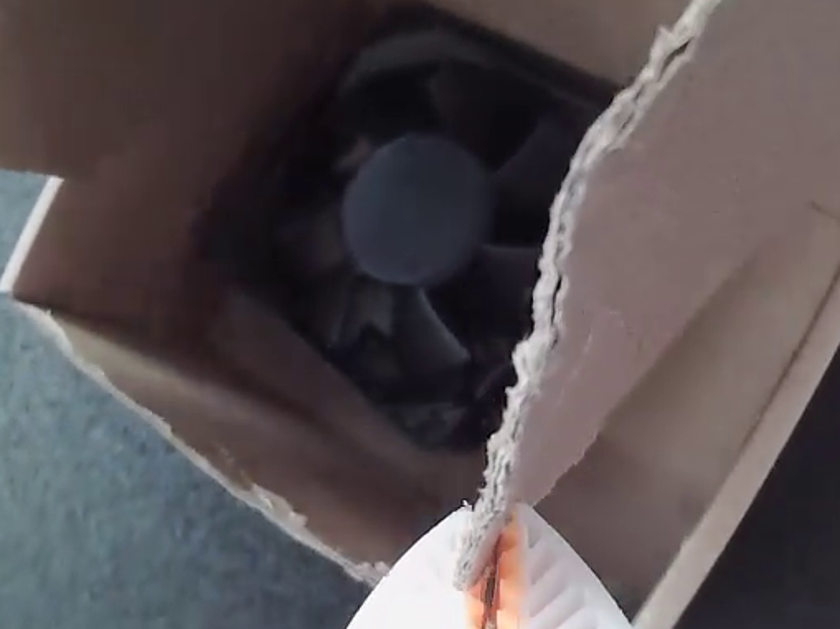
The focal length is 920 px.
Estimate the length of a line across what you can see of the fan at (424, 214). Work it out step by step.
Actual span ≈ 10.4 cm
Edge pixels: (366, 393), (482, 40)
Span in the image = √((482 − 366)² + (393 − 40)²) = 372 px
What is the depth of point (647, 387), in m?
0.24
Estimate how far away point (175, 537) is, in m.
0.28
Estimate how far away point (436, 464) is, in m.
0.25
